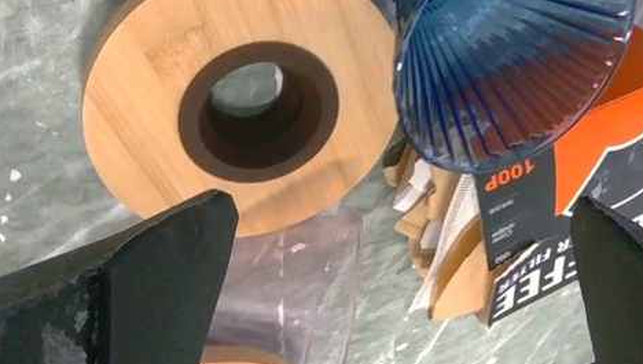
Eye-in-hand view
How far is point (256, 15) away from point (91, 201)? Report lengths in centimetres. approximately 11.0 centimetres
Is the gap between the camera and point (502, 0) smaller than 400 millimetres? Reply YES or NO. YES
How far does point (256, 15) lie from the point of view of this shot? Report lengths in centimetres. approximately 20.7 centimetres
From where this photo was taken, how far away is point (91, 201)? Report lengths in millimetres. approximately 261 millimetres
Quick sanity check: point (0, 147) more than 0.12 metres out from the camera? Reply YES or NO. YES
